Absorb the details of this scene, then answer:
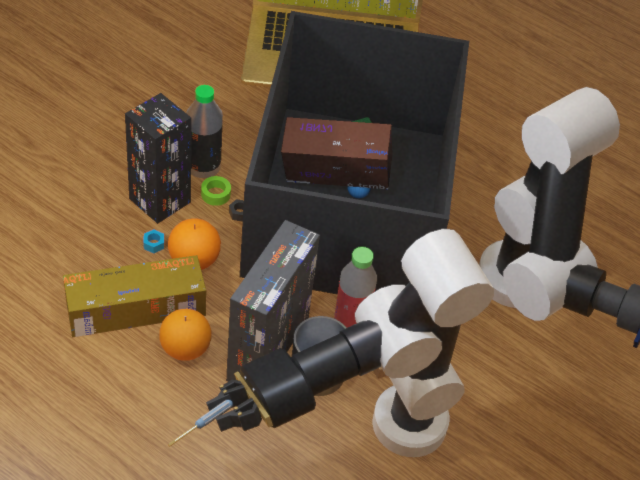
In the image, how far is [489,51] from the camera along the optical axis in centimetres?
232.2

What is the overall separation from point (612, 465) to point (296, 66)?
0.850 metres

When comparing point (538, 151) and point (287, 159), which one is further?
point (287, 159)

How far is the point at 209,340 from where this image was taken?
178.7 cm

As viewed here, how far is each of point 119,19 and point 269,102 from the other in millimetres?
560

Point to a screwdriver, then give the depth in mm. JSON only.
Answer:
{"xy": [207, 418], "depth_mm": 1509}

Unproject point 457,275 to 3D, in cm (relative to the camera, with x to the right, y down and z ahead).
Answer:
(16.5, 4.3, 145.0)

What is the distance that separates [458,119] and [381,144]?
135 mm

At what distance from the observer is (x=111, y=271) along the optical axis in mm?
1821

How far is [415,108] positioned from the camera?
212.0cm

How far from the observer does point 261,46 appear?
225.6cm

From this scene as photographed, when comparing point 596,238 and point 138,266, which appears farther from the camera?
point 596,238

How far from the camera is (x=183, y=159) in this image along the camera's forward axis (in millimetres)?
1913

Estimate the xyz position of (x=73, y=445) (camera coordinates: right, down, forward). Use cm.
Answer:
(-34.7, 29.0, 170.2)

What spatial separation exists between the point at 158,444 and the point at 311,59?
0.730 m

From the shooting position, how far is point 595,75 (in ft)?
7.558

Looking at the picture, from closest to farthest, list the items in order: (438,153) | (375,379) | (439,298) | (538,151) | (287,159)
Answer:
(439,298) → (538,151) → (375,379) → (287,159) → (438,153)

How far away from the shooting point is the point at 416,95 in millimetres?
2097
